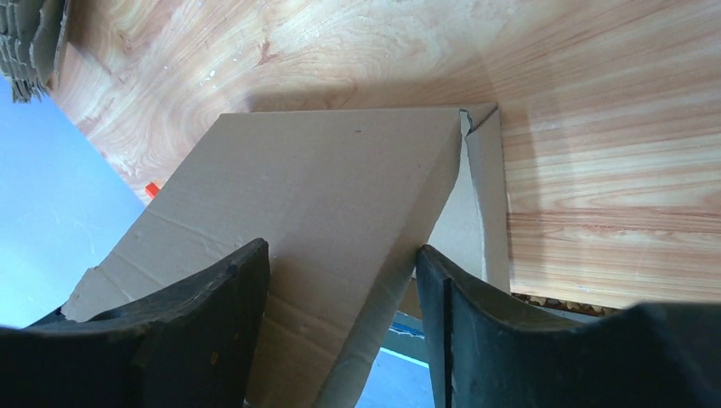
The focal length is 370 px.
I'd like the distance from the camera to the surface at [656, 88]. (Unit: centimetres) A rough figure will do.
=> approx. 13 cm
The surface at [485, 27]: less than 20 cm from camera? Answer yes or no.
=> yes
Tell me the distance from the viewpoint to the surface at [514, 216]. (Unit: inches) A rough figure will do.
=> approx. 8 in
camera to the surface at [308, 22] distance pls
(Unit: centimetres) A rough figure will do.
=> approx. 20 cm
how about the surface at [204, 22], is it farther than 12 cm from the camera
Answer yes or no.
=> yes
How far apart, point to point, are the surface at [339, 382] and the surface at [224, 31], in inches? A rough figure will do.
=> approx. 9 in
